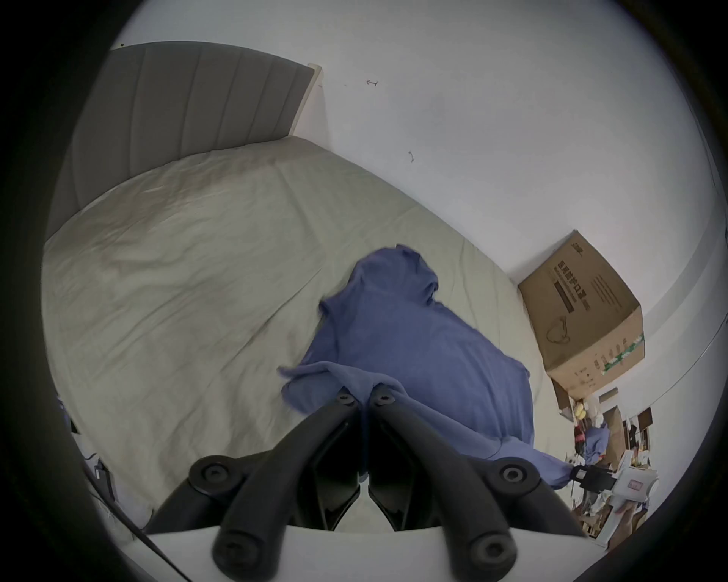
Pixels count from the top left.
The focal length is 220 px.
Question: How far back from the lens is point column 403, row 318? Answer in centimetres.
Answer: 40 centimetres.

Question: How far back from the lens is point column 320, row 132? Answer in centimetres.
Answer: 85 centimetres.

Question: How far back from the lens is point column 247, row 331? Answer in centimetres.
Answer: 25 centimetres.

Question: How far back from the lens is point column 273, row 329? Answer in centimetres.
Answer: 27 centimetres.

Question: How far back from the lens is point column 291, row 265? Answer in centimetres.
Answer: 36 centimetres.

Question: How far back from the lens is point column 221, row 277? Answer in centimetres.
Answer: 28 centimetres.

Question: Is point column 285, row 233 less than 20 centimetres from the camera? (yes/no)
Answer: No.

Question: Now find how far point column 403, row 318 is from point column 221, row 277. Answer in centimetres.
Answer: 32 centimetres.

